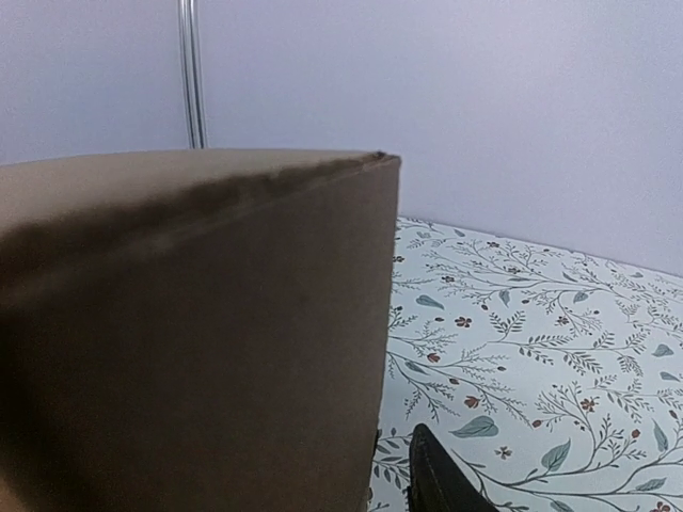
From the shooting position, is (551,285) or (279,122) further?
(279,122)

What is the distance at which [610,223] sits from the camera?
1.350 feet

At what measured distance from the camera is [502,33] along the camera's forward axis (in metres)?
0.394

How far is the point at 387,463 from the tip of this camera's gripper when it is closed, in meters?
0.138

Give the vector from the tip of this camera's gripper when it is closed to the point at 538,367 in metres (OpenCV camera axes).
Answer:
(0.163, 0.042, 0.172)

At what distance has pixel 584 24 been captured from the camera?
1.081 feet

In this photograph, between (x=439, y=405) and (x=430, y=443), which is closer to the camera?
(x=430, y=443)

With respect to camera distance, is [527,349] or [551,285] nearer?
[527,349]

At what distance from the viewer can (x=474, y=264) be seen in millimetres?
433

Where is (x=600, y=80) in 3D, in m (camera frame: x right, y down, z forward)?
(0.331, -0.224, 0.350)

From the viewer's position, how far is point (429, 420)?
0.232 metres

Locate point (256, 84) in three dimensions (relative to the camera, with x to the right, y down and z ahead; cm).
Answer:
(-16.6, -32.6, 63.7)

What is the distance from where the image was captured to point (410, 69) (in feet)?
1.589

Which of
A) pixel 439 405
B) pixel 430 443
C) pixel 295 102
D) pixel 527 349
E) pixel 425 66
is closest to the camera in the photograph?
pixel 430 443

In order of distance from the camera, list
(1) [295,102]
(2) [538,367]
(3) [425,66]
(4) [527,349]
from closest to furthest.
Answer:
(2) [538,367] → (4) [527,349] → (3) [425,66] → (1) [295,102]

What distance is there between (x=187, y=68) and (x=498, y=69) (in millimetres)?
634

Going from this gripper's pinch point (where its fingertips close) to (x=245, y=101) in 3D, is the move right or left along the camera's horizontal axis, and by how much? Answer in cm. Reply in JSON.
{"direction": "left", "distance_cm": 19.5}

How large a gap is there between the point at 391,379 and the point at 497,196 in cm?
34.2

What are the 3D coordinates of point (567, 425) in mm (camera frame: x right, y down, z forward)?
(162, 124, 209)

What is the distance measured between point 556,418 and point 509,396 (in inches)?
1.64

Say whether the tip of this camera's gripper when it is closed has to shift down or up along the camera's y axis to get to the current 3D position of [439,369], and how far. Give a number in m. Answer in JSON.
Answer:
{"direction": "down", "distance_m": 0.040}

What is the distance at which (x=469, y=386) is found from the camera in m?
0.257

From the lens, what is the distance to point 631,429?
190mm

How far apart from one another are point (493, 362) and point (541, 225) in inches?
11.19

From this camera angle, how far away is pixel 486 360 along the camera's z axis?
0.922ft

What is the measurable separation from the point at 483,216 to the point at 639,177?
9.54 inches

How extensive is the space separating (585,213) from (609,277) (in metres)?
0.098
